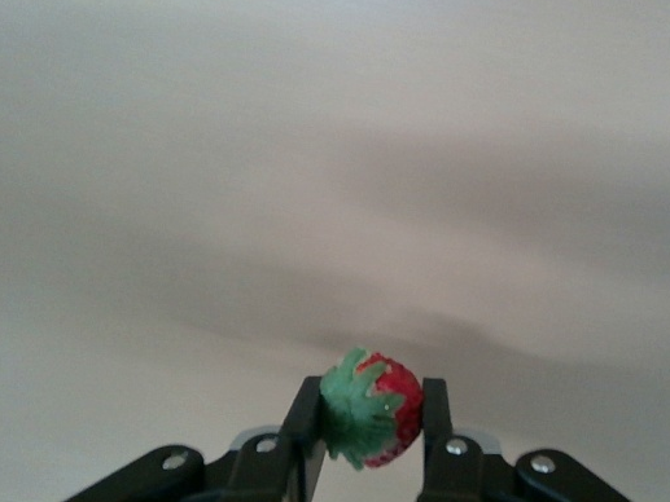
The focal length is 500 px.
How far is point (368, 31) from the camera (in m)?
0.164
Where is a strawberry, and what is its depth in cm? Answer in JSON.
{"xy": [371, 423], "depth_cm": 13.3}
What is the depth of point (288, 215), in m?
0.187
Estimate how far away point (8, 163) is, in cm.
19.5
